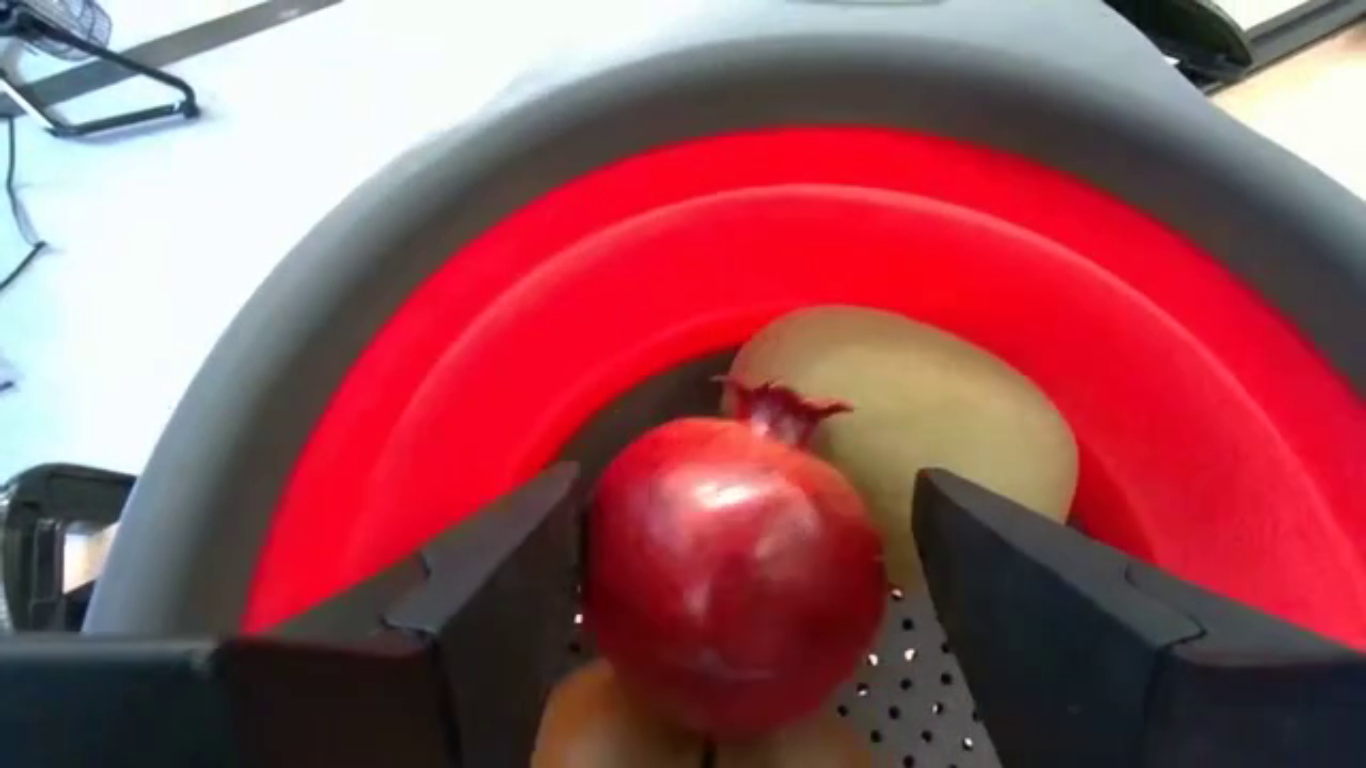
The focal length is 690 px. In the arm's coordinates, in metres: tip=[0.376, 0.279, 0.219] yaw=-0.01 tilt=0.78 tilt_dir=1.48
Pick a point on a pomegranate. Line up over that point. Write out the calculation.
Pomegranate: pixel (733, 574)
Where the gripper would land: (751, 510)
Gap right in the image ~ -0.006 m
Gap up in the image ~ -0.013 m
Image right, in the arm's axes = (cos(yaw), sin(yaw)) = (cos(-0.01), sin(-0.01)) = (1.000, -0.010)
Image up, in the arm's axes = (-sin(yaw), cos(yaw)) = (0.010, 1.000)
Move = gap right * image right + gap up * image up = -0.006 * (1.000, -0.010) + (-0.013) * (0.010, 1.000) = (-0.006, -0.013) m
Goal = tip + move = (0.376, 0.279) + (-0.006, -0.013) = (0.370, 0.266) m
Distance to move = sqrt((-0.006)**2 + (-0.013)**2) = 0.014 m
Lined up already (within 0.02 m)? 0.014 < 0.02, so yes
